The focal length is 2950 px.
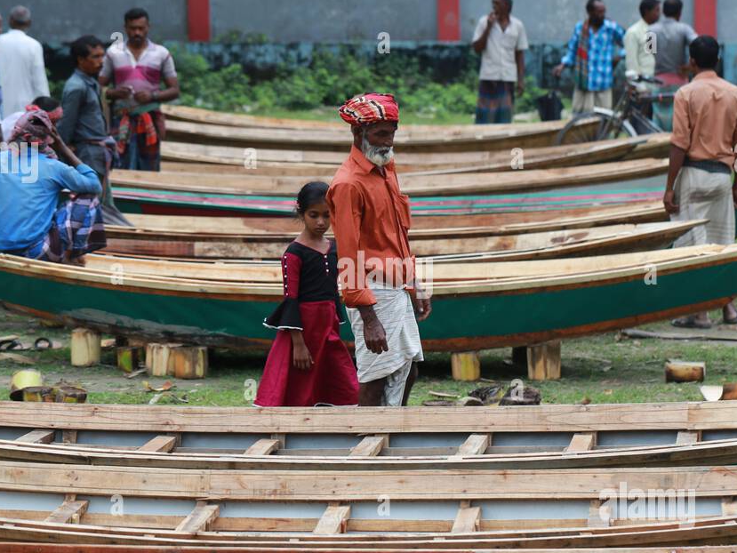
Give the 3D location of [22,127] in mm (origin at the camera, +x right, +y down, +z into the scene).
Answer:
(-2016, -868, 17228)

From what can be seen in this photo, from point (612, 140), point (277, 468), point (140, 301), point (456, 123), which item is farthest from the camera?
point (456, 123)

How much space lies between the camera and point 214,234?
1998cm

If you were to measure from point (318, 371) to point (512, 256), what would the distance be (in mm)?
4781

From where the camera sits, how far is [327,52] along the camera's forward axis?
122 feet

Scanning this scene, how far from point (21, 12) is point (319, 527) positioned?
14119 mm

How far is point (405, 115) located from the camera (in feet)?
116

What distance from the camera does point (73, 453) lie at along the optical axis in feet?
36.3

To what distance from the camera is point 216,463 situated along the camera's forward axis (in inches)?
429

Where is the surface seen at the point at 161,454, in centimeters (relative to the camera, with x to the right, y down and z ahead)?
(-78, 67, 1108)

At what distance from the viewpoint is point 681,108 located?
18083mm

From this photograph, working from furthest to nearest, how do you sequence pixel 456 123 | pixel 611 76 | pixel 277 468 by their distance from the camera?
1. pixel 456 123
2. pixel 611 76
3. pixel 277 468

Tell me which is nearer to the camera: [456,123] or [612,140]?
[612,140]

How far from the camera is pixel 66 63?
3637cm

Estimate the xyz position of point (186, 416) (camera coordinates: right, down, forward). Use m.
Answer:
(-0.74, 0.57, 11.91)

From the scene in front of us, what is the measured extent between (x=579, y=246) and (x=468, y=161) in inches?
289

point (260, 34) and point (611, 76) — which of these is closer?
point (611, 76)

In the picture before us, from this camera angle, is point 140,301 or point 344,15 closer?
point 140,301

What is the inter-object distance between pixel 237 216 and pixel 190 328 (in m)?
4.65

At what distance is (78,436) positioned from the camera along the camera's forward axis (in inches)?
471

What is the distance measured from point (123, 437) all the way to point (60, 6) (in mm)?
25162

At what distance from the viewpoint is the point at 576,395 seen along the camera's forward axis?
53.6 ft

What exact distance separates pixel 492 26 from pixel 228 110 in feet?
23.5
